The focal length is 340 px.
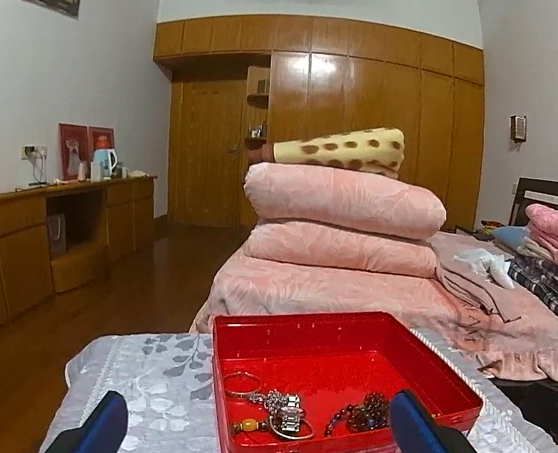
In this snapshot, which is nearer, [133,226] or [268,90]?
[133,226]

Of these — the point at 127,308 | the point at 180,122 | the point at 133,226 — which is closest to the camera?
the point at 127,308

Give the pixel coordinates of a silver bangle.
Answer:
(242, 384)

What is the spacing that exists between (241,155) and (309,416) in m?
3.719

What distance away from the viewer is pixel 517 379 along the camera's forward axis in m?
0.779

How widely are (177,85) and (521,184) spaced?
379.7cm

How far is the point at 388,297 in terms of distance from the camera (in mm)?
896

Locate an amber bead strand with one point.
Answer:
[246,425]

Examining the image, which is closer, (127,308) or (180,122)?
(127,308)

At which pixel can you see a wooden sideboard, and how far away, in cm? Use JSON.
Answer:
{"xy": [8, 246], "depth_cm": 124.5}

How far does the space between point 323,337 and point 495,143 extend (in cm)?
341.5

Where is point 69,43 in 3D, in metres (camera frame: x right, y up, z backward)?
(-1.529, 1.517, -2.011)

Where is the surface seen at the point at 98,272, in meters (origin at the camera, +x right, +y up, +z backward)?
(-1.149, -0.255, -1.967)

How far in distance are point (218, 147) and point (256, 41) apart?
1.327 m

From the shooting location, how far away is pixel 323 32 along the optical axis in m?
3.165

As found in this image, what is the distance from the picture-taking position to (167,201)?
408.2 centimetres

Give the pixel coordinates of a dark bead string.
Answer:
[362, 413]

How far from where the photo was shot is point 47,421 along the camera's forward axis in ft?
2.543

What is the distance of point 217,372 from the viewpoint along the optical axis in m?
0.296

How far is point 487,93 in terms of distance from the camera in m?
3.036

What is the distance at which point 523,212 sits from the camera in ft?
7.484
